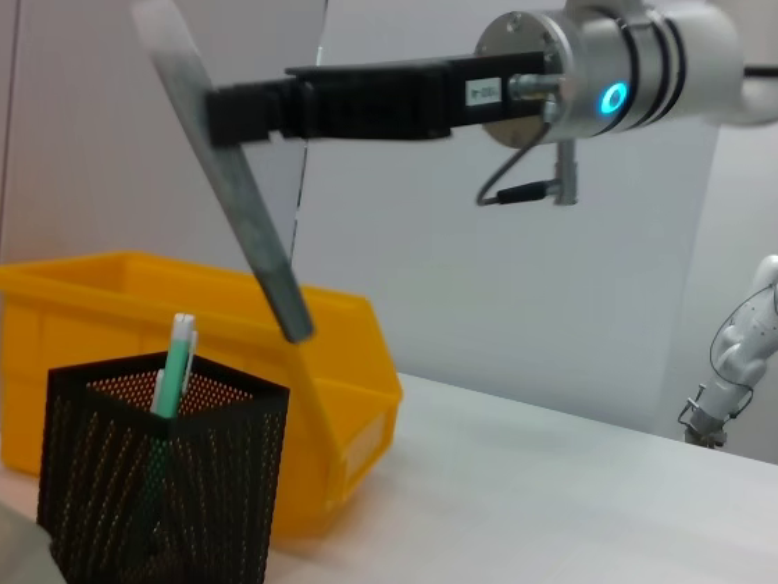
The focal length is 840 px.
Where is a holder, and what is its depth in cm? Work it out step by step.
Location: (161, 501)
Edges: (38, 481), (274, 501)
Size in the image = sqrt((274 - 38)^2 + (501 - 481)^2) = 237 px
Real size ≈ 9.7 cm
Distance from the camera = focal length * real size / size in the image = 840 * 9.7 / 237 = 34.4 cm
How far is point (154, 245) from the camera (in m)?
0.673
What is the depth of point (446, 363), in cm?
86.6
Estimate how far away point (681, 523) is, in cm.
58.0
